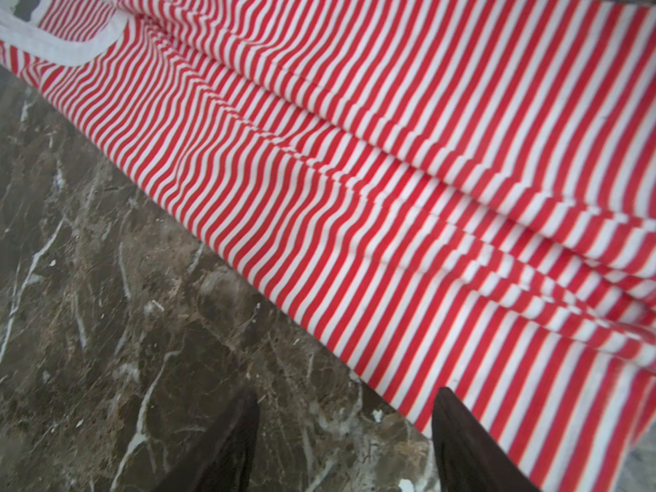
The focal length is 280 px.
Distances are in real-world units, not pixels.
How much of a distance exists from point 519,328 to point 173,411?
0.695ft

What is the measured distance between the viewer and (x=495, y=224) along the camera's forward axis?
5.18 inches

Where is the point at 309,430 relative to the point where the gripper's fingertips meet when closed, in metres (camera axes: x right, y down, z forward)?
(-0.015, 0.046, 0.062)

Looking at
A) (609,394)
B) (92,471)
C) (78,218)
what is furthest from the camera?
(78,218)

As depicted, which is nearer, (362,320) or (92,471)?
(362,320)

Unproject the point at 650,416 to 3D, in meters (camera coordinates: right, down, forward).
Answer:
(0.133, 0.066, 0.105)

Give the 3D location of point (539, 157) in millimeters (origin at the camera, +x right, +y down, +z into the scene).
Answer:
(103, -40, 127)

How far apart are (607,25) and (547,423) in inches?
6.92

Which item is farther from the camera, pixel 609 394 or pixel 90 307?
pixel 90 307

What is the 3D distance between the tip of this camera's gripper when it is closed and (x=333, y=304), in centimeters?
6.4

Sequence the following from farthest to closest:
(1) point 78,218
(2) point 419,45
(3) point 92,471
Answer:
(1) point 78,218
(3) point 92,471
(2) point 419,45

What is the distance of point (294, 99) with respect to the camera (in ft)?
0.579

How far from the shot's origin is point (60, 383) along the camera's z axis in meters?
0.224

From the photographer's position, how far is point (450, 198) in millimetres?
141

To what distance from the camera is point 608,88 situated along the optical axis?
0.121 m

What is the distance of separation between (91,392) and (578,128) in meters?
0.341

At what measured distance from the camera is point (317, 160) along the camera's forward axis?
17.0 centimetres

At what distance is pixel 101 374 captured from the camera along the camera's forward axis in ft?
0.695

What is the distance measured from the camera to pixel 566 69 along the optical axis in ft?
0.421

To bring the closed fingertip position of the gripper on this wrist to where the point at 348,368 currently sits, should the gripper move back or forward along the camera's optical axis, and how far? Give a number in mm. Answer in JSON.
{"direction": "forward", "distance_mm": 60}

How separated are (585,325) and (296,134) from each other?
0.580ft

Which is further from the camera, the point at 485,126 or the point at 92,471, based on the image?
the point at 92,471

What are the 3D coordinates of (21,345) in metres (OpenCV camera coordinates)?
(-0.253, 0.077, 0.244)

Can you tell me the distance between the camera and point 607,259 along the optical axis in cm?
11.0

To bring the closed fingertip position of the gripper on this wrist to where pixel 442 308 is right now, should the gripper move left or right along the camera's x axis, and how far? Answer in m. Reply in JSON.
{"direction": "right", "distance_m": 0.053}

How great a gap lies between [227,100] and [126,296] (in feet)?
0.500

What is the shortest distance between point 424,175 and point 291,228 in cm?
8.2
